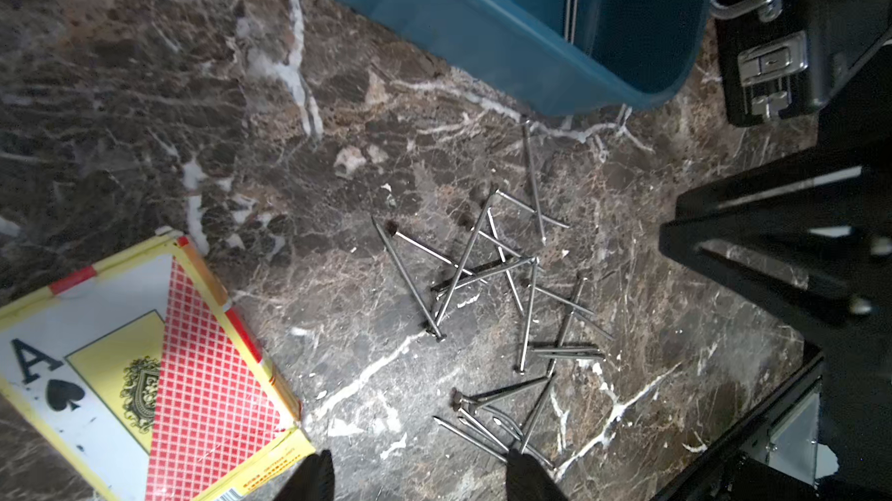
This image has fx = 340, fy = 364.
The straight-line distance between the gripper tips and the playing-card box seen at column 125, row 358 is 11.1cm.
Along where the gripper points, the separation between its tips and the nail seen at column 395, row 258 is 10.5cm.
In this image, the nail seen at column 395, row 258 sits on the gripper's left.
